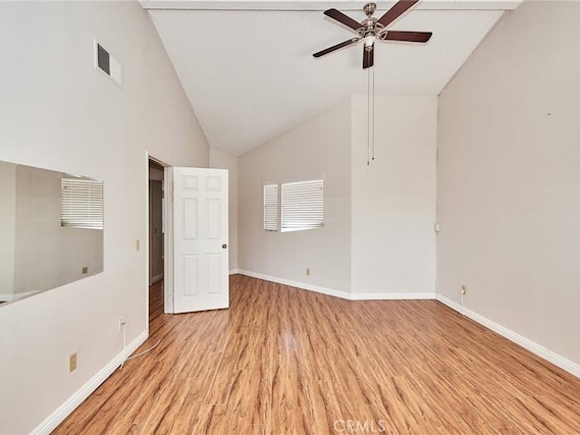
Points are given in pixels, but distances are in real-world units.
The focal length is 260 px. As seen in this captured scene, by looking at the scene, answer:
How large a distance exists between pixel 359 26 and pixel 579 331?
10.8 feet

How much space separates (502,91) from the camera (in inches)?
127

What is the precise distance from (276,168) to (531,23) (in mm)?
4005

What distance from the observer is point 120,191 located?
2403 mm

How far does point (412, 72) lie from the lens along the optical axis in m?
3.82

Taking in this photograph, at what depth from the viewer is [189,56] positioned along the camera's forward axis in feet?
11.0

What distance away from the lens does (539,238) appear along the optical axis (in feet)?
9.14

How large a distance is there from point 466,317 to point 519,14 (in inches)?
143

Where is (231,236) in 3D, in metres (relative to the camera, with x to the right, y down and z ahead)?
(-1.42, 0.47, 6.29)

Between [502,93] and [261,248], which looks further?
[261,248]

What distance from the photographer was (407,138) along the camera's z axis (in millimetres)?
4392

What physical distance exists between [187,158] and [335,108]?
8.62ft

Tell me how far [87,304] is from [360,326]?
287 cm

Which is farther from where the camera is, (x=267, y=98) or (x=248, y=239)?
(x=248, y=239)

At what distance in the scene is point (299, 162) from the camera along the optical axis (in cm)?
515

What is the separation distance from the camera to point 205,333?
10.0ft

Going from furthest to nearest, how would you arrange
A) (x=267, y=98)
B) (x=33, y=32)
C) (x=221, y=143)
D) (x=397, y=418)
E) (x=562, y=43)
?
(x=221, y=143) → (x=267, y=98) → (x=562, y=43) → (x=397, y=418) → (x=33, y=32)

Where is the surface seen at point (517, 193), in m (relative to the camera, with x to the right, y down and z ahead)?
(2.51, -0.27, 3.04)

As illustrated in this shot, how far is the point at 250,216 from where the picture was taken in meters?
6.10

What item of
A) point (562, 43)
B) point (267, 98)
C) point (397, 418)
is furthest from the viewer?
point (267, 98)

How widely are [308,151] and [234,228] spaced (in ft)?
8.64

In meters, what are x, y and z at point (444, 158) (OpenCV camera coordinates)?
(2.39, -0.92, 4.22)

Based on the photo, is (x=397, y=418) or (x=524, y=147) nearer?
(x=397, y=418)
